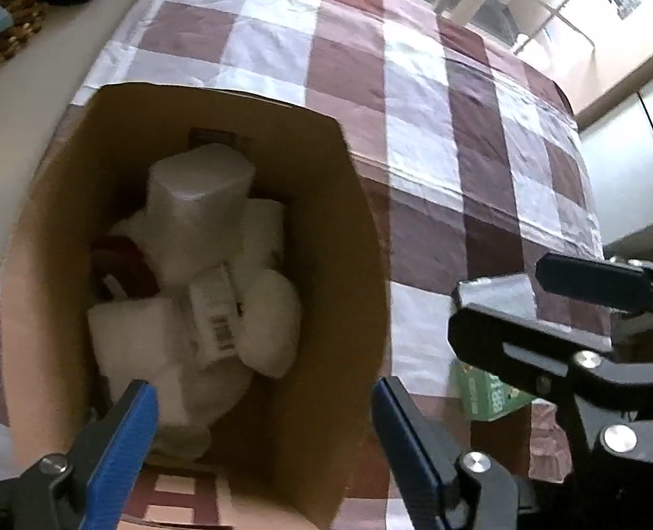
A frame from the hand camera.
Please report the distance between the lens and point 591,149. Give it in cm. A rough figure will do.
approximately 151 cm
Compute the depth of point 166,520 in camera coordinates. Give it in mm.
approximately 148 mm
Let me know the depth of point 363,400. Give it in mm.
approximately 188 mm
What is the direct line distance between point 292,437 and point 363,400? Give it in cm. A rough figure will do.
approximately 9 cm
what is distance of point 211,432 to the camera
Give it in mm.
approximately 291 mm
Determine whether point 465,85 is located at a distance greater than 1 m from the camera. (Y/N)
N
